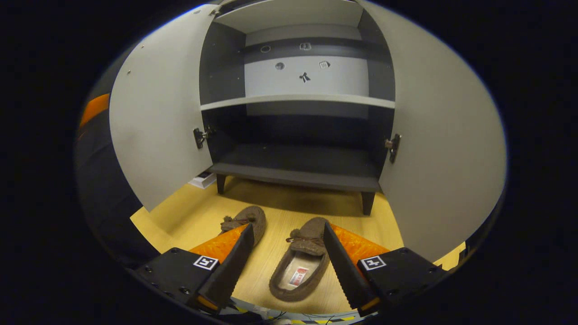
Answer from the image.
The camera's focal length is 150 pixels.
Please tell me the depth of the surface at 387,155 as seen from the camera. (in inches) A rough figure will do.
9 inches
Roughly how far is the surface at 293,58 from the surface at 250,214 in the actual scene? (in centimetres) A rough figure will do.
59 centimetres
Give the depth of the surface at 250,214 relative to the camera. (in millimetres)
262 millimetres
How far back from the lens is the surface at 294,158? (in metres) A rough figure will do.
0.41 metres
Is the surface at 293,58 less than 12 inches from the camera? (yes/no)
No
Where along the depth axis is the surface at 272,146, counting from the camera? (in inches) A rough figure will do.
20 inches
